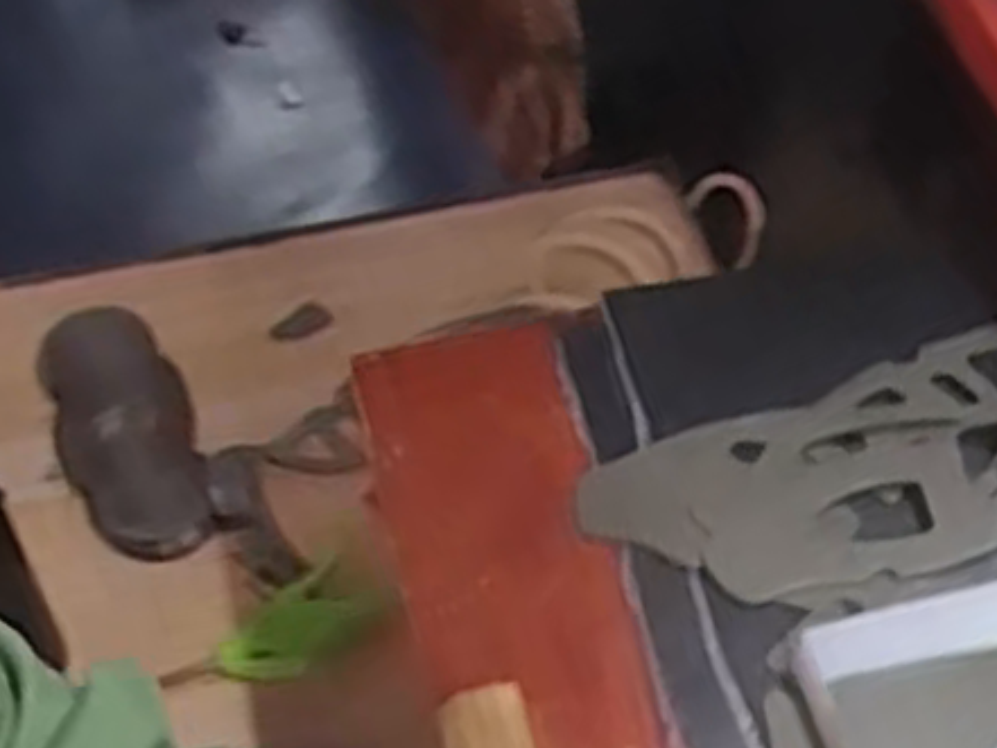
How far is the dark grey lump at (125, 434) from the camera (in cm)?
98.6
